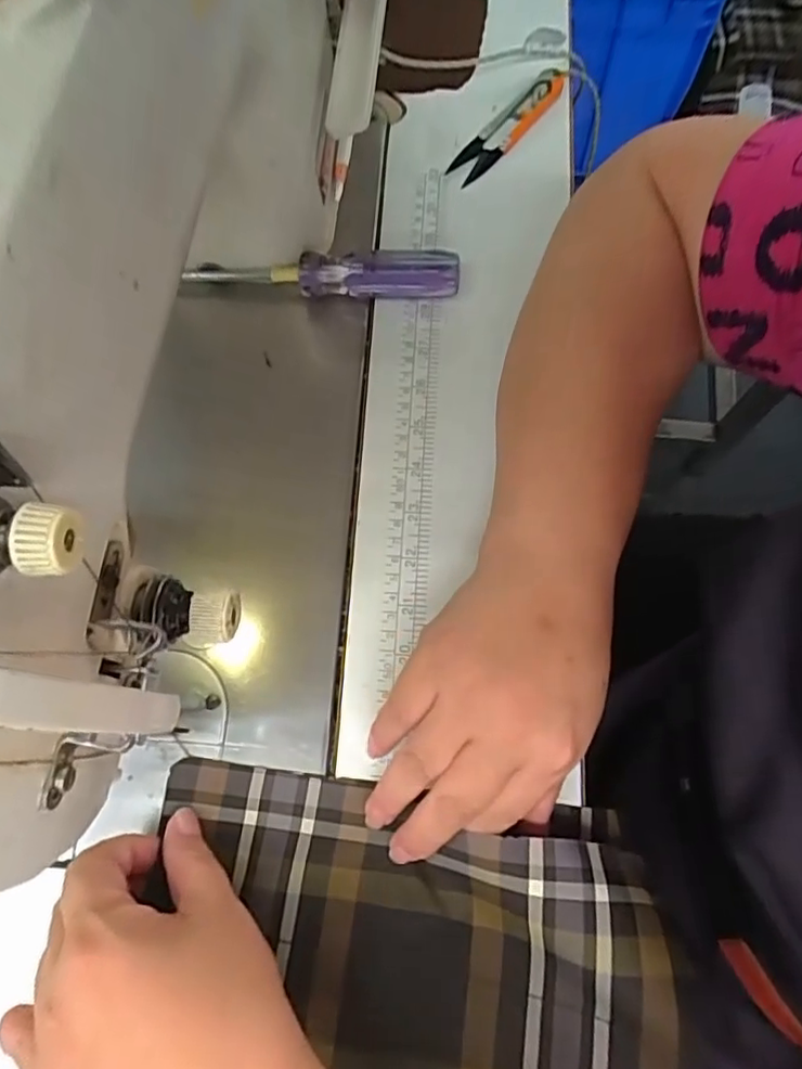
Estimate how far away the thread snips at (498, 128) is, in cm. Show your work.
Opposite edges: (448, 174), (556, 69)
Actual size across the view ≈ 9.7 cm
Size in the image = √((556 − 448)² + (174 − 69)²) = 151 px
Focal length ≈ 650 px
Distance = focal length × actual size ÷ size in the image = 650 × 9.7 ÷ 151 = 41.8 cm
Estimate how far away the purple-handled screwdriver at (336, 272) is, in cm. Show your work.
Opposite edges: (180, 276), (460, 274)
Actual size across the view ≈ 16.4 cm
Size in the image = √((460 − 180)² + (276 − 274)²) = 280 px
Distance = focal length × actual size ÷ size in the image = 650 × 16.4 ÷ 280 = 38.1 cm
